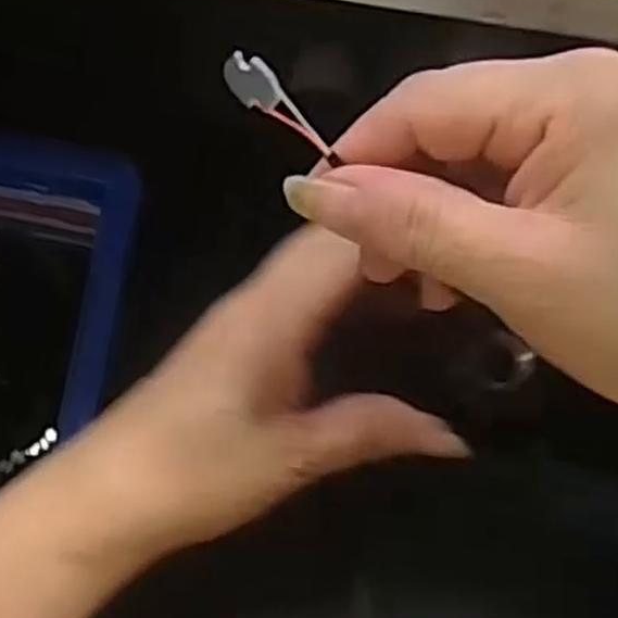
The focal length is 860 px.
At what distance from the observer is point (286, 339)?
0.251 meters

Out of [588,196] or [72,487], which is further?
[72,487]

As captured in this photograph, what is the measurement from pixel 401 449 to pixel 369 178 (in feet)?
0.317

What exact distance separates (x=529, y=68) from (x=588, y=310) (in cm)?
5.3

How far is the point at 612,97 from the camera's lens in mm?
178

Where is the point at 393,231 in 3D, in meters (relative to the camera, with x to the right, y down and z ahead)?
(0.019, -0.018, 0.195)

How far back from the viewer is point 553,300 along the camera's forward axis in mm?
183

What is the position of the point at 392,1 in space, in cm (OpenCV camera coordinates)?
(2.4, -8.9, 24.4)

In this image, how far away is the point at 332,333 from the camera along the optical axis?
0.847 ft

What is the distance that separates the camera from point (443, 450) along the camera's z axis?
0.260 m

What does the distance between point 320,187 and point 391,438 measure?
93 mm

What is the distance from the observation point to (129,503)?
24.8 cm

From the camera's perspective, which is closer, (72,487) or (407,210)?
(407,210)

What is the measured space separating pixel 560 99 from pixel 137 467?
6.09 inches

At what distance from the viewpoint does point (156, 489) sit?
24.9 cm

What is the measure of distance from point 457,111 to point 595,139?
29 millimetres

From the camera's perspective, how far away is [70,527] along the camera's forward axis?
0.249 meters

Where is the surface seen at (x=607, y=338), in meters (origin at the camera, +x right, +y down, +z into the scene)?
(0.062, 0.006, 0.184)

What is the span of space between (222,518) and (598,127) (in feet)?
0.499

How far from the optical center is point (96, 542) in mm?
248

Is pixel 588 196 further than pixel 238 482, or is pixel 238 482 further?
pixel 238 482
